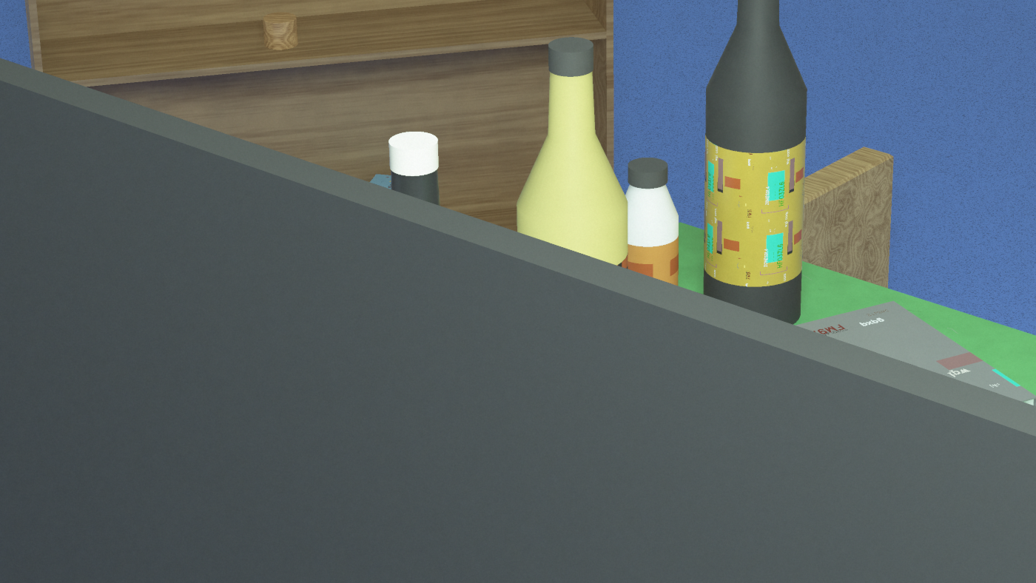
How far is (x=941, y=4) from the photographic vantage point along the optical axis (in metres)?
4.62

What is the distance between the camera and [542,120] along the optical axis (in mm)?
3810

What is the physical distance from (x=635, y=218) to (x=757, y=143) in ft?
0.35

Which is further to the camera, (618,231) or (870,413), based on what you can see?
(618,231)

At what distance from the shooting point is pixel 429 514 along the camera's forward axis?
4.008 ft

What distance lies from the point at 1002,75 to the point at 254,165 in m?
3.22

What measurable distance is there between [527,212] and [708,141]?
26.2cm

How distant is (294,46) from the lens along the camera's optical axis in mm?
3562

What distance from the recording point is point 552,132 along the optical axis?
6.070 feet

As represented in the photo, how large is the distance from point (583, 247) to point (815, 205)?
1559 millimetres

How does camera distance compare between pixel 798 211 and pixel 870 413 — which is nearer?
pixel 870 413

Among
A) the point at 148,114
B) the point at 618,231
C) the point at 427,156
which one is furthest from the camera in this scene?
the point at 618,231

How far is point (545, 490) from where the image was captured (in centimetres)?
116.5

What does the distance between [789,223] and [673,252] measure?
92 millimetres

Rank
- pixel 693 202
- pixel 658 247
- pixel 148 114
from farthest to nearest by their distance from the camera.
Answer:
pixel 693 202 → pixel 658 247 → pixel 148 114

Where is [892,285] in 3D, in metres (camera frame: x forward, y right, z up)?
(3.625, 0.492, 0.008)

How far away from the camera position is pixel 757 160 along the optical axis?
2.06 m

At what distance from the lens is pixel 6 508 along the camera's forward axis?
145.0 centimetres

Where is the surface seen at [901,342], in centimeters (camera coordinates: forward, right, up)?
(206.1, 28.7, -3.8)

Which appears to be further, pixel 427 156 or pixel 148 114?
pixel 427 156

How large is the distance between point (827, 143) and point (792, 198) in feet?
6.60

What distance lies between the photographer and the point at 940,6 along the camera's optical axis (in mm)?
4609

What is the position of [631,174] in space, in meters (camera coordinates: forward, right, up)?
(2.057, 0.085, 0.088)
